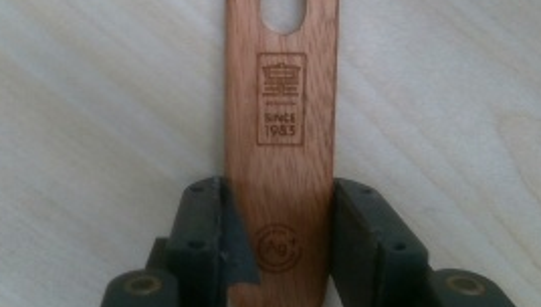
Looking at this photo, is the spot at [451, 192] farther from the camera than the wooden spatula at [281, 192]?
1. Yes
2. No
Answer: 1. Yes
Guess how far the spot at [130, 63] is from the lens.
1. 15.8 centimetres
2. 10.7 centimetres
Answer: 2. 10.7 centimetres
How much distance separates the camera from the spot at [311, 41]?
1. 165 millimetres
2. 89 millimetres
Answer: 2. 89 millimetres
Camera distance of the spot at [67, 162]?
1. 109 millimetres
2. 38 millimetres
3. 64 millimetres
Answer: 1. 109 millimetres
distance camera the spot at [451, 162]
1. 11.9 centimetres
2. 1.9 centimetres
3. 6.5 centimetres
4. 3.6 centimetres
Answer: 1. 11.9 centimetres
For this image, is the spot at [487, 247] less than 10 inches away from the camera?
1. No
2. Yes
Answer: 2. Yes
